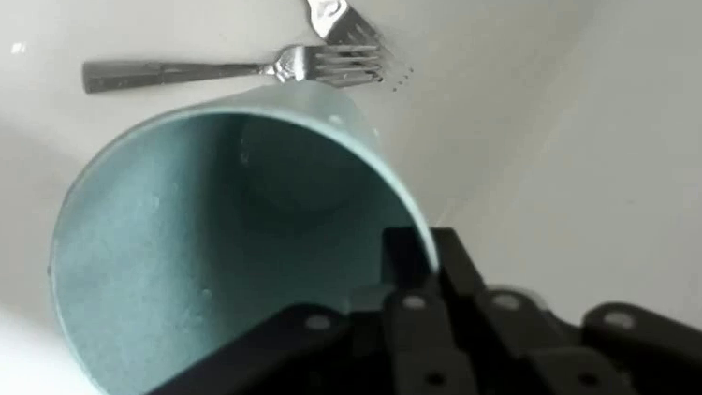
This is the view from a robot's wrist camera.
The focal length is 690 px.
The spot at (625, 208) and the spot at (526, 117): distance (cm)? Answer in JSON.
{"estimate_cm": 10.0}
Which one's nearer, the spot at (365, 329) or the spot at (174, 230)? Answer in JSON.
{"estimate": "spot at (365, 329)"}
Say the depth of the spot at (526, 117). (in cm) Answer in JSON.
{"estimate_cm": 43.7}
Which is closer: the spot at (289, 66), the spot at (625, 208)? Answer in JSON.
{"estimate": "spot at (625, 208)"}
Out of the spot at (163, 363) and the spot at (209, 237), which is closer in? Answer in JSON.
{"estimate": "spot at (163, 363)"}
